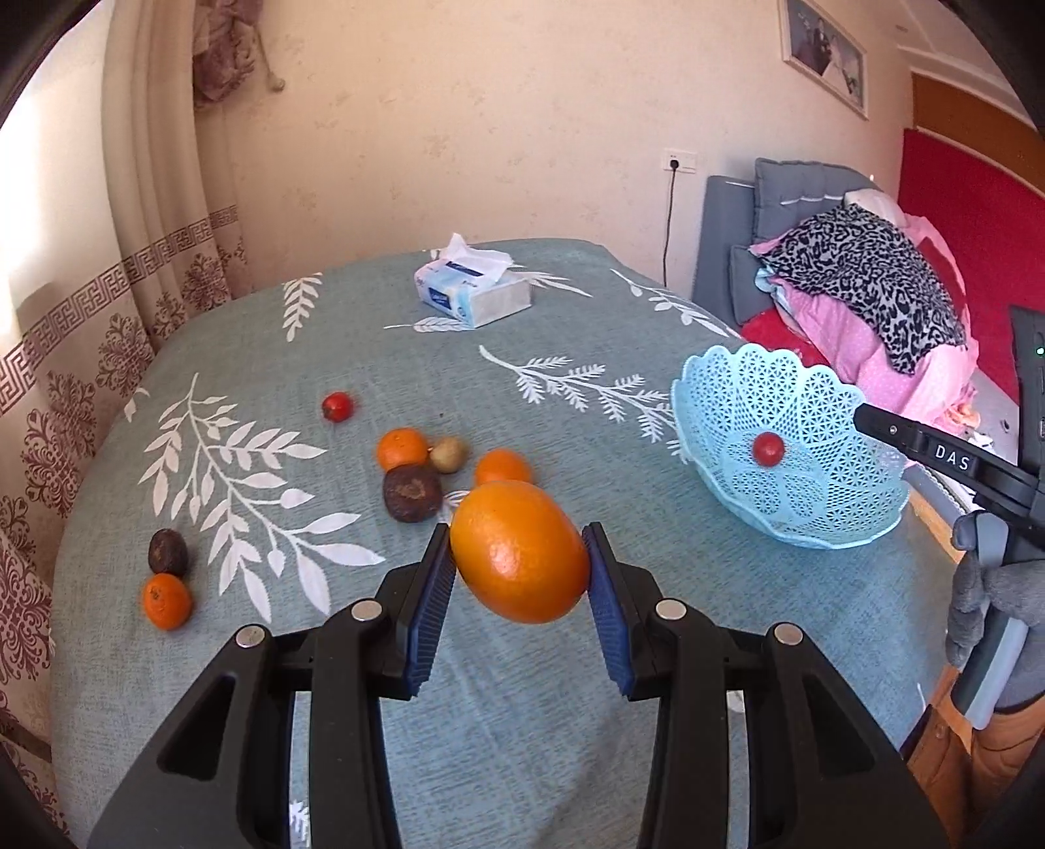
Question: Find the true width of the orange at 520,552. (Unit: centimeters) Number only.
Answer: 3.2

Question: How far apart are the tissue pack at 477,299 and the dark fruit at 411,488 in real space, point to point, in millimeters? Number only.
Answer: 255

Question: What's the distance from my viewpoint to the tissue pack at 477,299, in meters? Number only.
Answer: 0.429

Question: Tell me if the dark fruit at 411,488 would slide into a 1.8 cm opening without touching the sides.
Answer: No

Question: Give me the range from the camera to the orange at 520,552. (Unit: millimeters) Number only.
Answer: 96

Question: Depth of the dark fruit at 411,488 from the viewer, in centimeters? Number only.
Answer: 25.3

